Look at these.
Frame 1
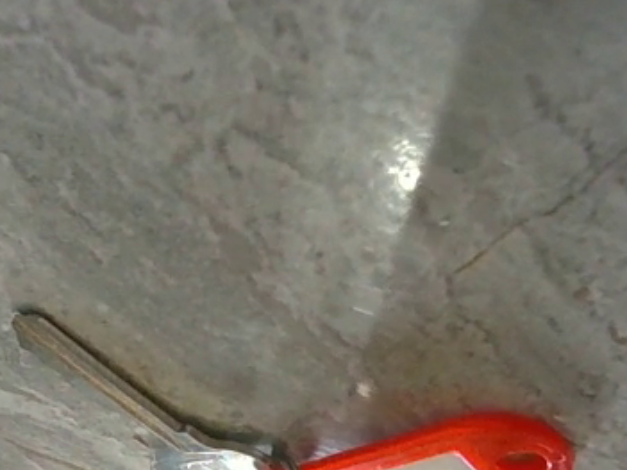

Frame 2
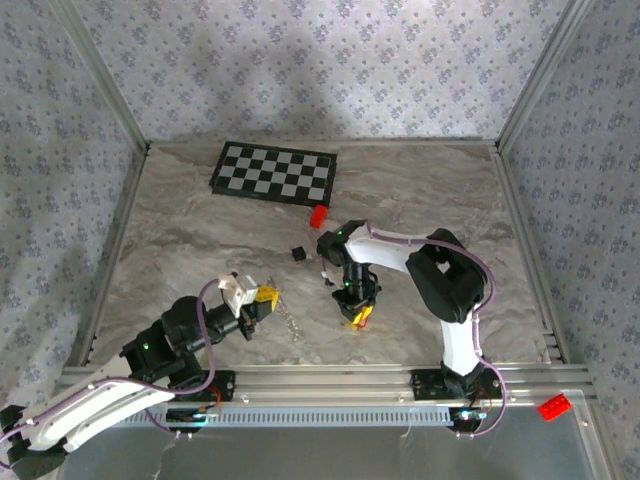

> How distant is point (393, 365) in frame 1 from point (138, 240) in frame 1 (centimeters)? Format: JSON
{"answer_cm": 3.4}
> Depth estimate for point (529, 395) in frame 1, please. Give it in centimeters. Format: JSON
{"answer_cm": 8.4}
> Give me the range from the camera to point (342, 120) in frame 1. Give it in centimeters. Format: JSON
{"answer_cm": 6.1}
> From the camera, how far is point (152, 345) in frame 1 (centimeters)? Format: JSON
{"answer_cm": 8.9}
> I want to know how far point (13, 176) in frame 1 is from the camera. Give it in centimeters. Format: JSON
{"answer_cm": 7.2}
